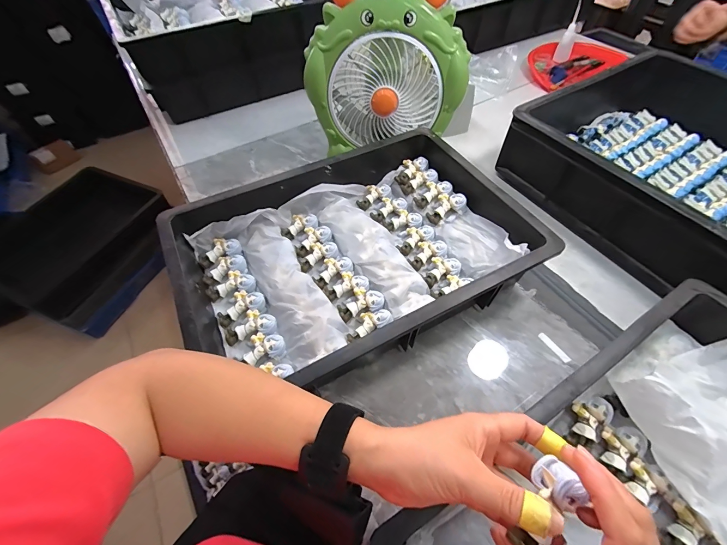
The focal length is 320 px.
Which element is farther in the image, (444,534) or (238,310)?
(238,310)

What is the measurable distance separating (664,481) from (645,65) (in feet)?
2.419

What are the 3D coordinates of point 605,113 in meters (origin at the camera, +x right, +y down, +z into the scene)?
(0.501, -0.329, 0.671)

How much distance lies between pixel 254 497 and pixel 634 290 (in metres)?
0.614

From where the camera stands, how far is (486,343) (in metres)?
0.431

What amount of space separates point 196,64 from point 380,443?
82.8cm

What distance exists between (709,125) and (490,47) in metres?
0.536

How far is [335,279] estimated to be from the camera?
18.49 inches

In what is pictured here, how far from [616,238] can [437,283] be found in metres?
0.279

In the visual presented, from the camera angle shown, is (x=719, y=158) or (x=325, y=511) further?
(x=719, y=158)

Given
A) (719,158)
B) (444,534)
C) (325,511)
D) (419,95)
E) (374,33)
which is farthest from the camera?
(719,158)

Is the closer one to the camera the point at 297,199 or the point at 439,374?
the point at 439,374

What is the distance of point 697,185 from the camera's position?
0.547 meters

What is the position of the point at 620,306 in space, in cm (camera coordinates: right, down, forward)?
(35.6, 4.6, 44.9)

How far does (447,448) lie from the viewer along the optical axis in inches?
8.33

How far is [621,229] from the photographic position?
18.54 inches

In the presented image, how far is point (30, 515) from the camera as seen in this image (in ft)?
0.554

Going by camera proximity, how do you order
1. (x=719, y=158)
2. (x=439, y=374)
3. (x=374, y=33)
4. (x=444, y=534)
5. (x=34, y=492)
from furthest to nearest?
(x=719, y=158) → (x=374, y=33) → (x=439, y=374) → (x=444, y=534) → (x=34, y=492)

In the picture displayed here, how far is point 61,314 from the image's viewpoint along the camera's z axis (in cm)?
168.2

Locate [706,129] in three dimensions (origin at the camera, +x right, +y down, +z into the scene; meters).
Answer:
(0.642, -0.268, 0.607)

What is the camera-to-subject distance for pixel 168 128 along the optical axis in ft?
2.832

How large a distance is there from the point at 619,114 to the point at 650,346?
52.8cm

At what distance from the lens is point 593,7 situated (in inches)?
76.55
